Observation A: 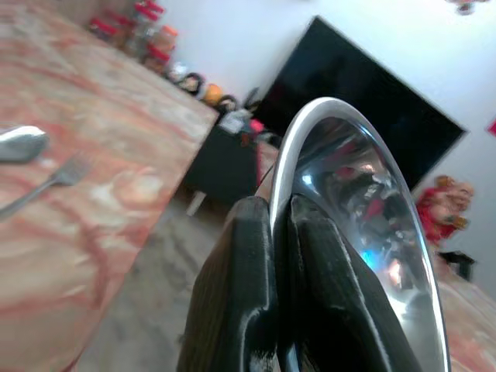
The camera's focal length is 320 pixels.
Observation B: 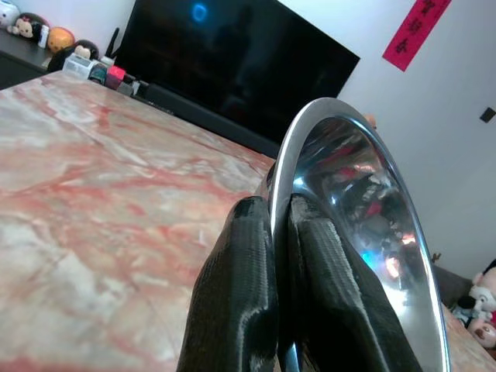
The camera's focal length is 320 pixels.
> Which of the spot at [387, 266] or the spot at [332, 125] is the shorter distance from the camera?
spot at [332, 125]
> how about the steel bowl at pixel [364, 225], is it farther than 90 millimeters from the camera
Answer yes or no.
yes
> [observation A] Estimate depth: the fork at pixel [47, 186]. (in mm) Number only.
298
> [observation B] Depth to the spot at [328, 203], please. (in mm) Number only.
181
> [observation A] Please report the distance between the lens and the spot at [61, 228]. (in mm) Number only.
268
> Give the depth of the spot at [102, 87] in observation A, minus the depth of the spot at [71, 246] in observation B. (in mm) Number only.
323
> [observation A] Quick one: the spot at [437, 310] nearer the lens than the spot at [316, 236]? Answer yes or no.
no
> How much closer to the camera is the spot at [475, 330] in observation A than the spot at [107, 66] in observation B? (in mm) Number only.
688
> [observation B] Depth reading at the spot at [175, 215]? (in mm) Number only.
425
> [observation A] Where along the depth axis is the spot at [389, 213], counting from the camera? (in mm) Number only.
204
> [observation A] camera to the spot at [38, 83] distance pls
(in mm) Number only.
470
